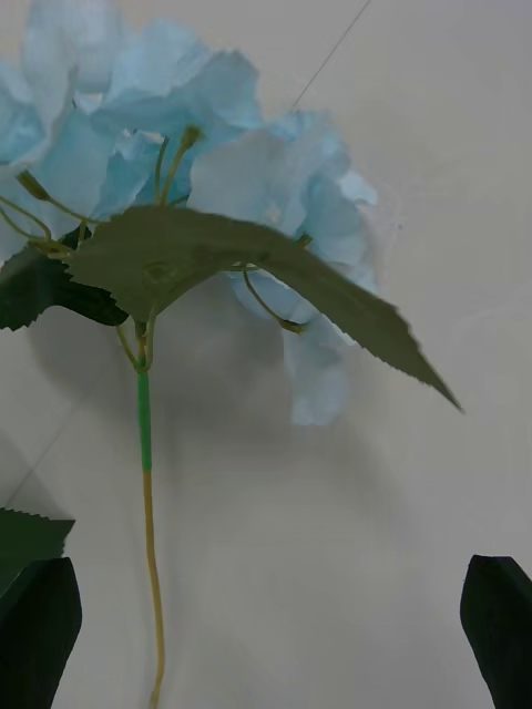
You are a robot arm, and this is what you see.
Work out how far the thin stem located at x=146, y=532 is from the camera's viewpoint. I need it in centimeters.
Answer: ~21.4 cm
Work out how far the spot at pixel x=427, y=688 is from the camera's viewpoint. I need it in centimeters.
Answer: ~18.6 cm
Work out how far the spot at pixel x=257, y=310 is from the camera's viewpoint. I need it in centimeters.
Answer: ~19.3 cm
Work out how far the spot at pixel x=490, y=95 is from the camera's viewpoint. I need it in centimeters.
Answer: ~17.2 cm
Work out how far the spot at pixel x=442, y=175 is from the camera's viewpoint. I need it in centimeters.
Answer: ~17.7 cm
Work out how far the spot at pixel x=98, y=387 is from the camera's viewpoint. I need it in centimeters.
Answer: ~21.8 cm
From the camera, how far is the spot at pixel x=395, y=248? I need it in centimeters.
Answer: ~18.3 cm
